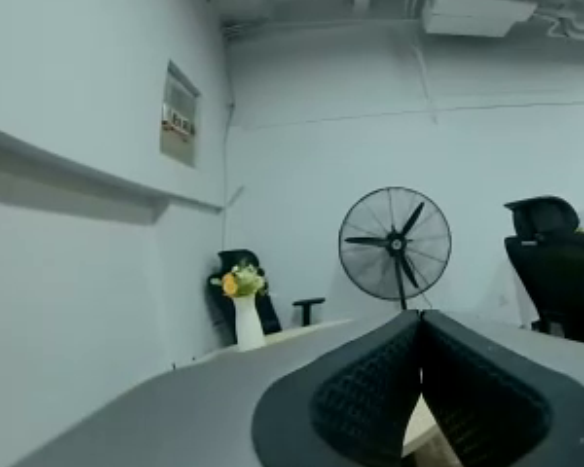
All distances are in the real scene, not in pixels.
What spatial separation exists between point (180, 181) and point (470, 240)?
243.0 cm

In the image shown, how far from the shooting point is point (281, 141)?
279.6 cm

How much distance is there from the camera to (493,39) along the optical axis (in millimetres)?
2344

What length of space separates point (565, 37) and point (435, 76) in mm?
1875

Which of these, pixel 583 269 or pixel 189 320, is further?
pixel 189 320

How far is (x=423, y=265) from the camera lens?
85.78 inches

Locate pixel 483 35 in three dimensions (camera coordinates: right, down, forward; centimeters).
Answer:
(203.8, -228.4, 236.5)

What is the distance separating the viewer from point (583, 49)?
6.672 feet

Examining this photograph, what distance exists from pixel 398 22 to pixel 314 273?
2.807m

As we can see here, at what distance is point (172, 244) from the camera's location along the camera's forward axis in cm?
205.4

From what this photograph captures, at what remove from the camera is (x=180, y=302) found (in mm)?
2058

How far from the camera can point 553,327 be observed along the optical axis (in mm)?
968

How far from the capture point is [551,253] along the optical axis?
34.72 inches

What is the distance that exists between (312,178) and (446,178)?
1.279 metres

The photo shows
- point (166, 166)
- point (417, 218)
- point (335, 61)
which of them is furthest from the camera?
point (335, 61)

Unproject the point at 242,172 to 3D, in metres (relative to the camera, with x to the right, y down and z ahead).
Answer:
(-0.475, -0.555, 2.857)

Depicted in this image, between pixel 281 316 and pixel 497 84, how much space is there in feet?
10.638

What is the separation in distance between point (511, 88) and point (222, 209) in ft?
10.652

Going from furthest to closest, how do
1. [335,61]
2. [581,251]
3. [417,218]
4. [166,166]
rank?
1. [335,61]
2. [417,218]
3. [166,166]
4. [581,251]

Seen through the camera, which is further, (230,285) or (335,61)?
(335,61)

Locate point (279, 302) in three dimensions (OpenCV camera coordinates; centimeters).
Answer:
(-12.3, 60.7, 275.7)

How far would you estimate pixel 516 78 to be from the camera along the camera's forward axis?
7.474ft

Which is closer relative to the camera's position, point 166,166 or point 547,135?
point 166,166
